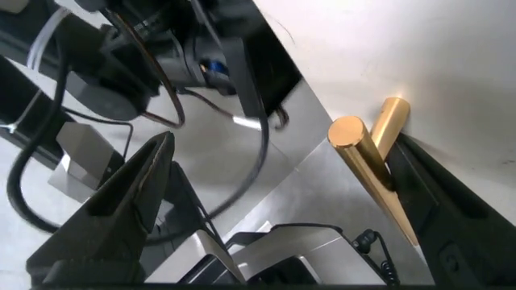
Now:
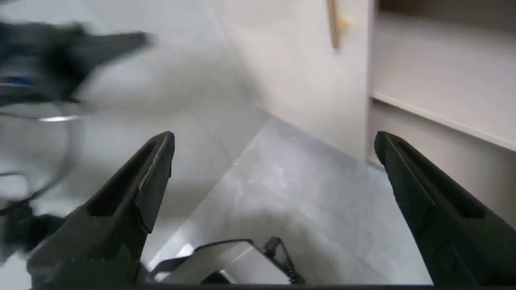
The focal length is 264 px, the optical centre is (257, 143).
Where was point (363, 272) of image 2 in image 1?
out of view
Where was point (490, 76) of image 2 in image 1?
out of view
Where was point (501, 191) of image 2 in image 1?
out of view
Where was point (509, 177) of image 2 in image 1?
out of view
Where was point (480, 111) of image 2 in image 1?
out of view
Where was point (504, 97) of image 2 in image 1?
out of view
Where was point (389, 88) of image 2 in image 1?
out of view
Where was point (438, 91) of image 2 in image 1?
out of view
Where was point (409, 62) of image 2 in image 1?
out of view
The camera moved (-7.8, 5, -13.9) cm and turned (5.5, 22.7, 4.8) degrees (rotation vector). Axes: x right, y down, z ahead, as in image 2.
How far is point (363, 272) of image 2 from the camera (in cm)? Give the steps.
Same point in image 1: out of view, so can't triangulate
Depth by eye ≈ 73.6 cm
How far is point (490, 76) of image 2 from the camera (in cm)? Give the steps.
Same point in image 1: out of view, so can't triangulate
Depth by eye ≈ 47.0 cm
